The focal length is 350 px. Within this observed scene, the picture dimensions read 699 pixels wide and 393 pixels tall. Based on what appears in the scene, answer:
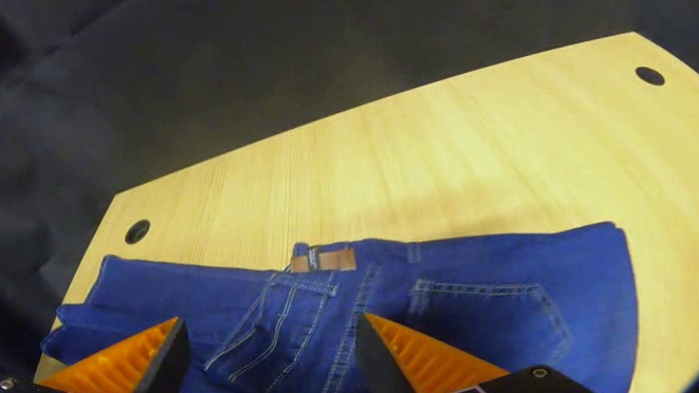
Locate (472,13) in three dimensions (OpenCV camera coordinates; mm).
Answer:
(183, -267, 374)

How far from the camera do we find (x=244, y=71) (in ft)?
1.272

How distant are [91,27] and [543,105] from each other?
0.589 m

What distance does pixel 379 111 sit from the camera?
46.9 centimetres

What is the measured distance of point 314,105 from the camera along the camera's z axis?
461mm

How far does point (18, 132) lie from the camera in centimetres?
33.8

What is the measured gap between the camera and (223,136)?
47.4 centimetres

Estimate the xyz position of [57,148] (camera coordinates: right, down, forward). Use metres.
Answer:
(-0.468, -0.086, 0.395)

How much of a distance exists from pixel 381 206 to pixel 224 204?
0.220 meters

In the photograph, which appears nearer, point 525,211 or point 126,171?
point 525,211

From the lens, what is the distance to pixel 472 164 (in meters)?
0.375

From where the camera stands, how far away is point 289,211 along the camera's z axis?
16.12 inches

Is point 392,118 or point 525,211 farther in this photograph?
point 392,118

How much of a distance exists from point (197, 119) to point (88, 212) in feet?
1.150

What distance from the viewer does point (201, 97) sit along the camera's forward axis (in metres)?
0.407

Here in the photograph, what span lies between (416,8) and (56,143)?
58.4cm

